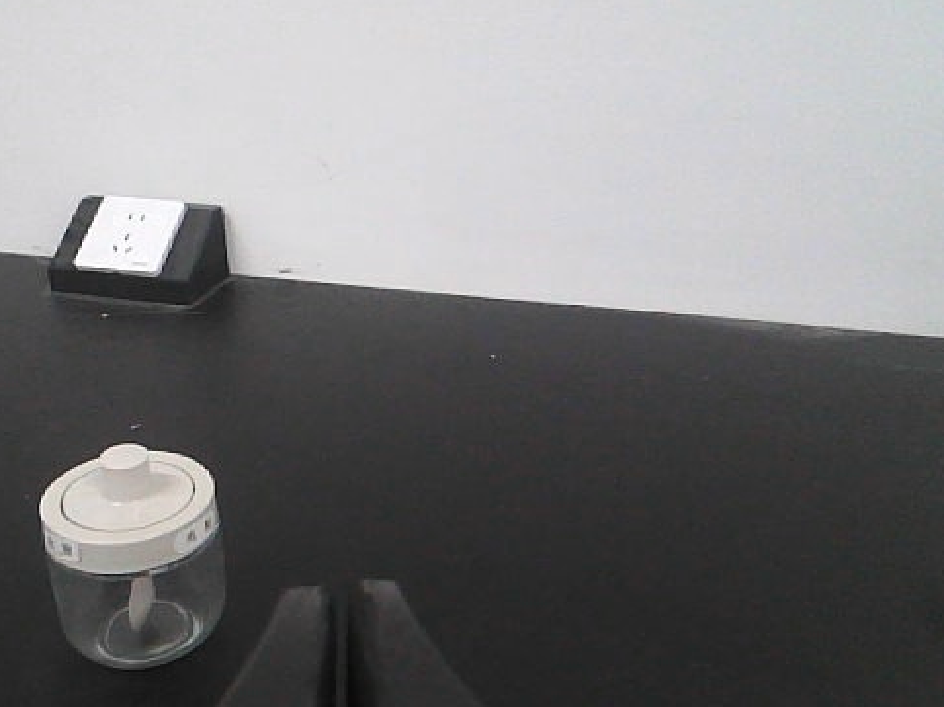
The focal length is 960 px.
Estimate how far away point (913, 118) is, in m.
0.715
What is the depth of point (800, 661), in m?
0.461
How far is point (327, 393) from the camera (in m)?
0.717
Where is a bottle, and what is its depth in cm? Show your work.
Location: (129, 518)
Endpoints: (119, 445), (151, 665)
Size in pixels = √((151 − 119)² + (665 − 445)²) = 222 px
Actual size ≈ 10.5 cm
Depth = focal length × actual size ÷ size in pixels = 960 × 10.5 ÷ 222 = 45.4 cm
